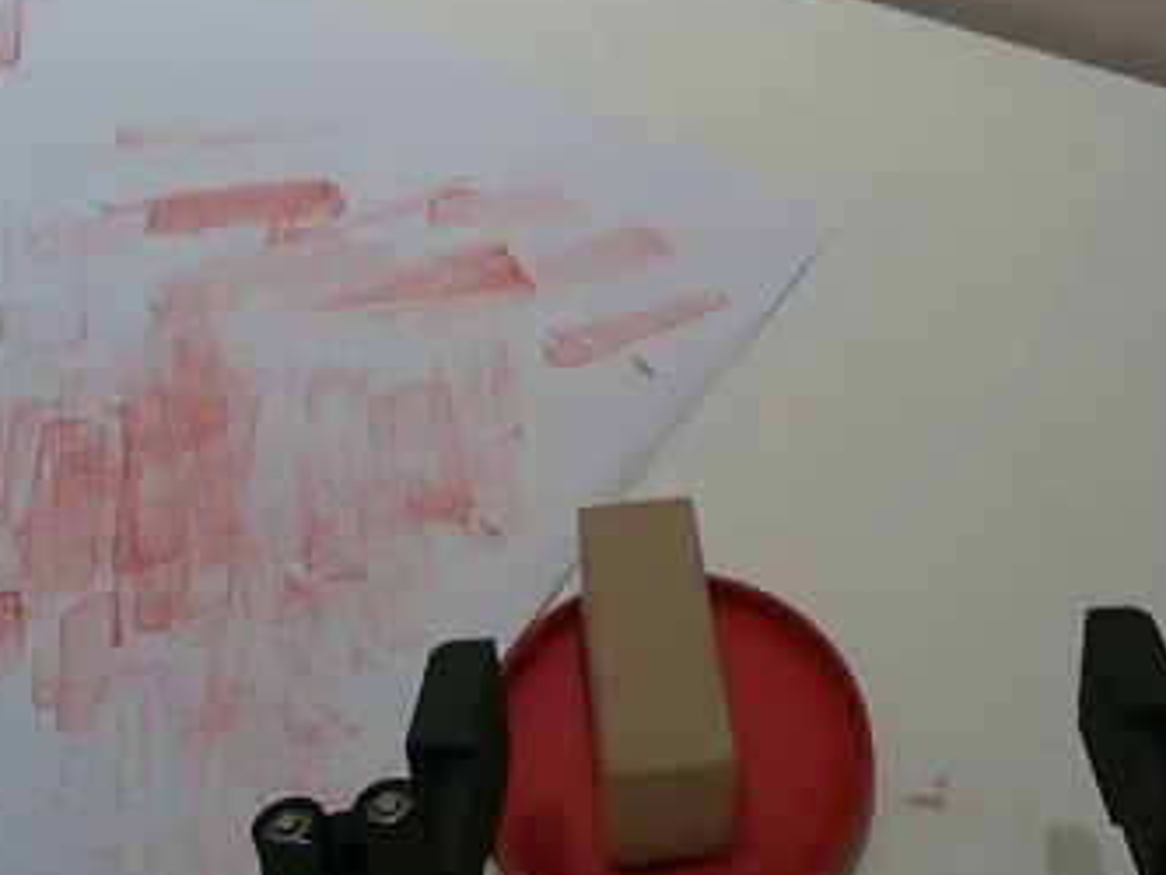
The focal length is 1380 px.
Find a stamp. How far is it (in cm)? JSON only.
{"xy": [649, 673], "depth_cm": 20.4}
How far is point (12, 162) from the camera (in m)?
0.32
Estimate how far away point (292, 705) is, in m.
0.23
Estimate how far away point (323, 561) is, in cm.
25.4
